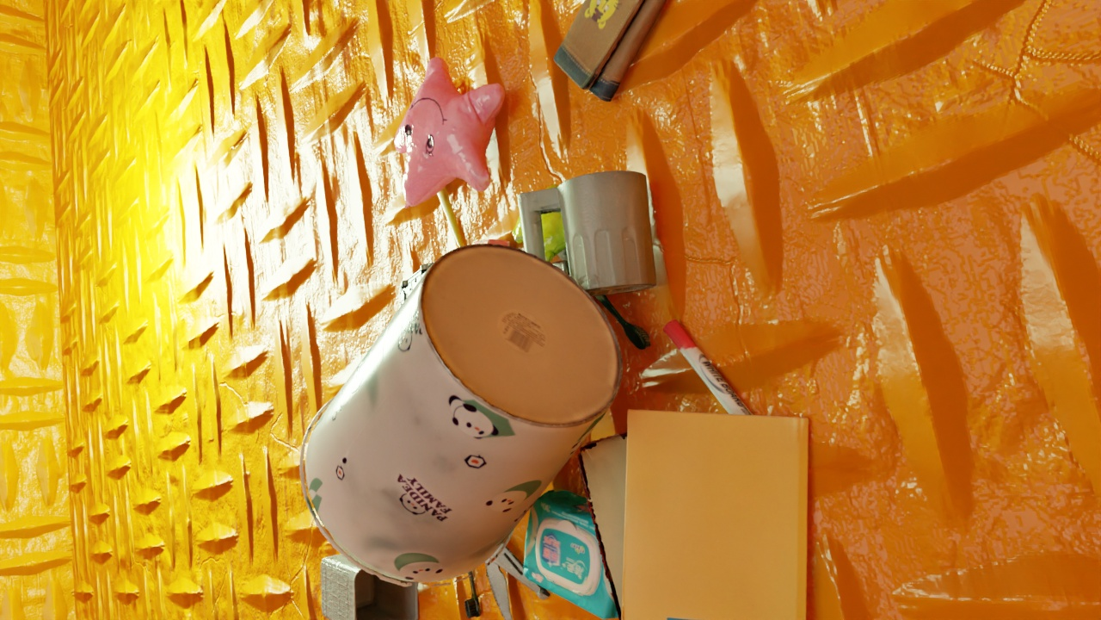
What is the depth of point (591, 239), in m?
0.69
